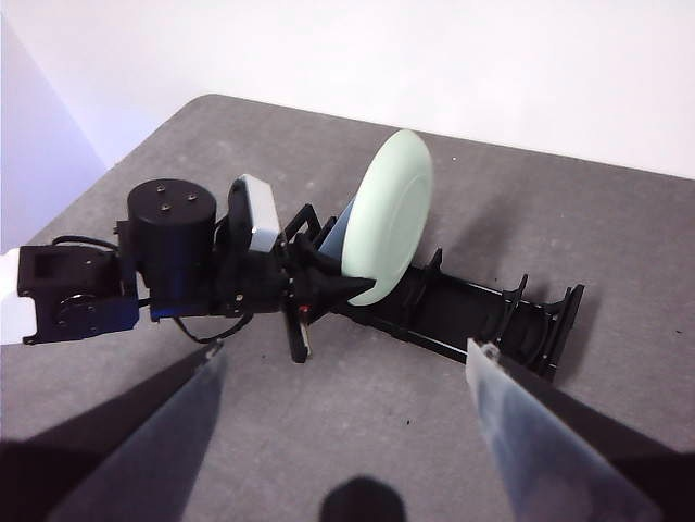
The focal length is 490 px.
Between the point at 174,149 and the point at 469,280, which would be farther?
the point at 174,149

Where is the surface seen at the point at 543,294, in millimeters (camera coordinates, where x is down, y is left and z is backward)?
(47, -254, -665)

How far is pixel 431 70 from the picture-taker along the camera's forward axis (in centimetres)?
83.4

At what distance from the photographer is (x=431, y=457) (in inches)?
21.64

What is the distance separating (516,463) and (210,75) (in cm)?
113.8

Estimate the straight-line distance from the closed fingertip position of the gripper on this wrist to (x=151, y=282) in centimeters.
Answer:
31.4

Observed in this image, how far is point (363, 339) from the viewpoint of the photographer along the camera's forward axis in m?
0.660

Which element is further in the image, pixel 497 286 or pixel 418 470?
pixel 497 286

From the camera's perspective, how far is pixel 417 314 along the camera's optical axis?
66.3 cm

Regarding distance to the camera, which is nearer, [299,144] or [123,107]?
[299,144]

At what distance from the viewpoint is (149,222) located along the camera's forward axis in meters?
0.363

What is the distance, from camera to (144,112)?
50.60 inches

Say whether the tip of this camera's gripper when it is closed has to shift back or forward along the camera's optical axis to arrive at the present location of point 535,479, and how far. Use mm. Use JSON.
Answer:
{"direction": "back", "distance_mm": 36}

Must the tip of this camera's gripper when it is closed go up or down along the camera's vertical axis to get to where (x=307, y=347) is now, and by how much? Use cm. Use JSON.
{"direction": "down", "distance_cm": 5.9}

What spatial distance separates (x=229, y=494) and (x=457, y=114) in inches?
27.30

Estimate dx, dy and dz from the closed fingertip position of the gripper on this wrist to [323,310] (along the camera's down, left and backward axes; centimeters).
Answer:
(2.4, 3.2, -34.5)

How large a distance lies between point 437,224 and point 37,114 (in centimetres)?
116.8

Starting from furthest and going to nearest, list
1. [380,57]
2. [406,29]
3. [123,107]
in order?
[123,107]
[380,57]
[406,29]

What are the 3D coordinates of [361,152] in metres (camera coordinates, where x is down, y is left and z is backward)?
(-0.200, -0.009, -0.918)

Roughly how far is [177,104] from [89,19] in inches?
10.12

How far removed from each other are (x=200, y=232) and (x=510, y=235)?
1.646ft

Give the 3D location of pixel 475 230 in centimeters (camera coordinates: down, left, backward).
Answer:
(-4.5, -18.4, -75.6)

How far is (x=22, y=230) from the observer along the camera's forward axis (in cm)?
137.0

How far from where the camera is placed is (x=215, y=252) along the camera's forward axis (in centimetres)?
42.3

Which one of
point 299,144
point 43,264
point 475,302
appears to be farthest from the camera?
point 299,144

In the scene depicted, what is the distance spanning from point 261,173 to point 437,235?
36.5cm

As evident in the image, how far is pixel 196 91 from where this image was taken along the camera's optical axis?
1147 millimetres
